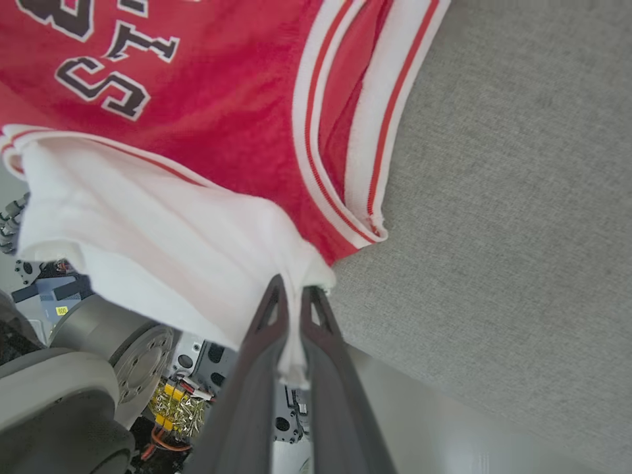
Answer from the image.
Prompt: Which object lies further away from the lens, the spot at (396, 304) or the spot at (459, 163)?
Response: spot at (396, 304)

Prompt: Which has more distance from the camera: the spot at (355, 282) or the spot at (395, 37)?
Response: spot at (355, 282)

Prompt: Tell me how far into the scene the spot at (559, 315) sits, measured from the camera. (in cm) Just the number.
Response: 15.9

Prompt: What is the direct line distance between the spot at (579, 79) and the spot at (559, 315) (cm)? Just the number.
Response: 10.5

